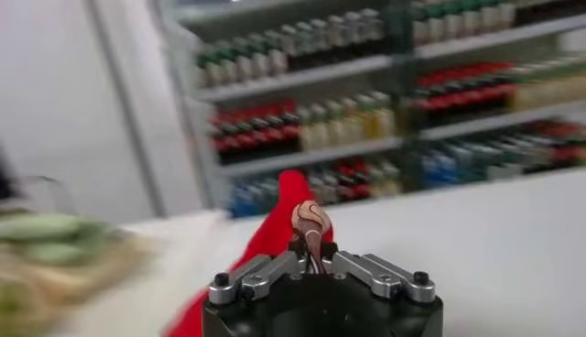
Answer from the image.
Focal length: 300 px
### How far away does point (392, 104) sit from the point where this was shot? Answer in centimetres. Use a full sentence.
The camera is separated from point (392, 104) by 137 centimetres.

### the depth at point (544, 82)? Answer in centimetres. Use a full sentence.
The camera sees point (544, 82) at a depth of 132 centimetres.

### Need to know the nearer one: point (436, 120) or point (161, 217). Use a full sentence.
Looking at point (436, 120) and point (161, 217), what sits nearer the lens is point (436, 120).

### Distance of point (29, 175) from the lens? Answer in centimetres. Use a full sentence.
The estimated depth of point (29, 175) from the camera is 209 centimetres.

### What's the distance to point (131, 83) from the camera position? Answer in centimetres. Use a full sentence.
The photo places point (131, 83) at a depth of 194 centimetres.

